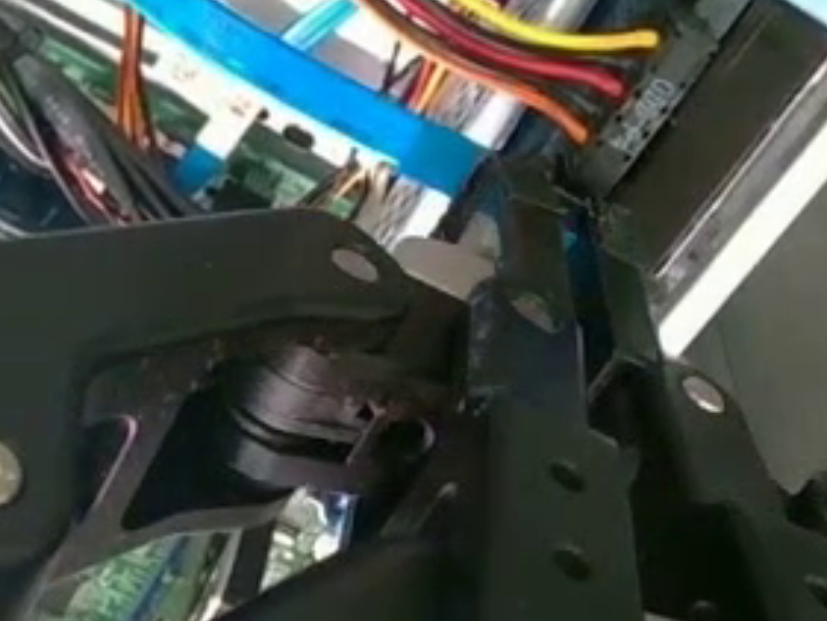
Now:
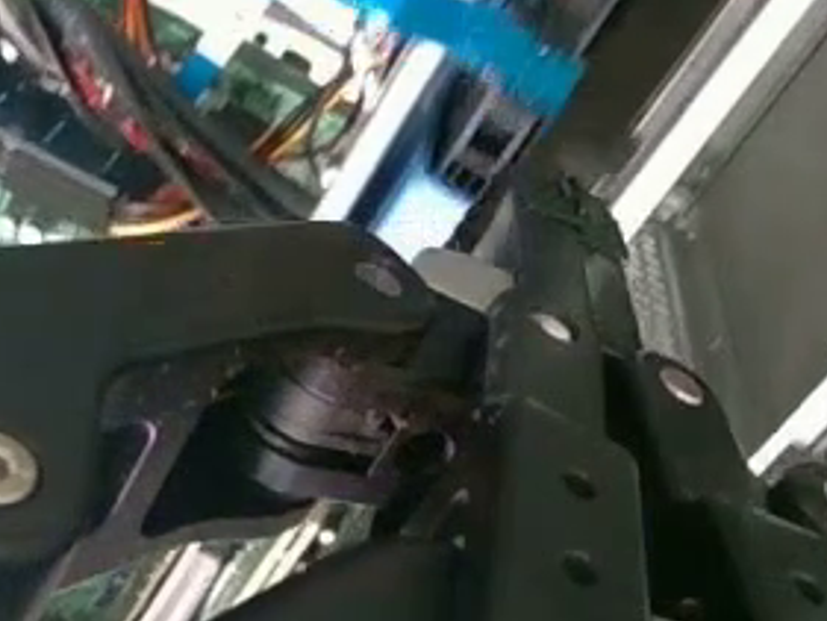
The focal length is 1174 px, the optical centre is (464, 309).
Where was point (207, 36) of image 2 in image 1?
[208, 127]
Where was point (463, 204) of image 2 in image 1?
hidden
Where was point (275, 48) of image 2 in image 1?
[277, 123]
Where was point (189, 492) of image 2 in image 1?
on the gripper
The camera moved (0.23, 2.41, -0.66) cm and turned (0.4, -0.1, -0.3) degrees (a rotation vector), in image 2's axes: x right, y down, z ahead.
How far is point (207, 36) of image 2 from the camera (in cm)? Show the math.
Match in image 1: (208, 127)
Lens distortion: small
Corrected for the turn = (208, 127) rotated by (-0.4, 0.1, 0.3) degrees = (211, 134)
Parallax in y = 134 − 36 = 98 px
Pixels from centre = 134 − 309 = -175 px
Depth = (focal length × move down − pixels from centre × move ahead) / parallax = (1174 × 2.41 − (-175) × (-0.66)) / 98 = (2829.34 − 115.5) / 98 = 2713.84 / 98 = 27.7 cm
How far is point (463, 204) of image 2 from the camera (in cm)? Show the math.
Match in image 1: hidden, so can't triangulate
Estimated depth ≈ 17.9 cm
